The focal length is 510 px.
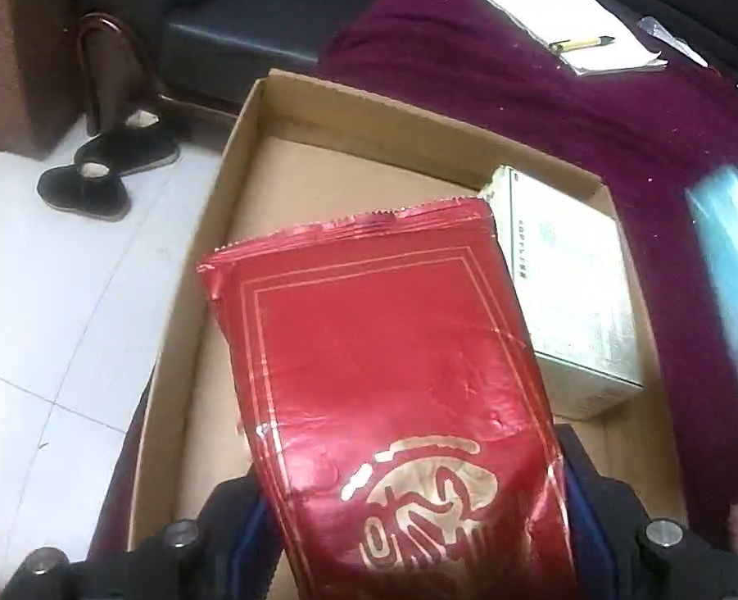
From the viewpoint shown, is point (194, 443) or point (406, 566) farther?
point (194, 443)

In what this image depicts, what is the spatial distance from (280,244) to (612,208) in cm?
20.9

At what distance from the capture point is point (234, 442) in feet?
0.597

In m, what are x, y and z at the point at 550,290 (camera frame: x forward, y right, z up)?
(0.200, 0.075, 0.004)

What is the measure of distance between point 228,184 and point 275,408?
0.139 meters

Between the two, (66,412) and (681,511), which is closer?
(681,511)

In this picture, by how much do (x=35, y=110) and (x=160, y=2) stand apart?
45.1cm

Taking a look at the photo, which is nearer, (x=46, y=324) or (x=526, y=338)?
(x=526, y=338)

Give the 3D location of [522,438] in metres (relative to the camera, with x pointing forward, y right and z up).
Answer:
(0.098, 0.031, -0.029)

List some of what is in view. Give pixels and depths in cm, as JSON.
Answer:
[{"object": "cardboard box", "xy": [260, 118], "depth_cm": 24.8}]

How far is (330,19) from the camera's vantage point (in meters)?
1.014

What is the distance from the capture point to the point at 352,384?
0.108 metres

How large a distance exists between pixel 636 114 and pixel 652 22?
98.5 cm

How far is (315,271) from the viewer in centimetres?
12.9

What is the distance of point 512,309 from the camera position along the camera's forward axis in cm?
11.8

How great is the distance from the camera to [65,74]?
1.047 meters

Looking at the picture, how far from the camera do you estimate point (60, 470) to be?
0.819 m

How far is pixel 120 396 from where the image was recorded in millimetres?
923
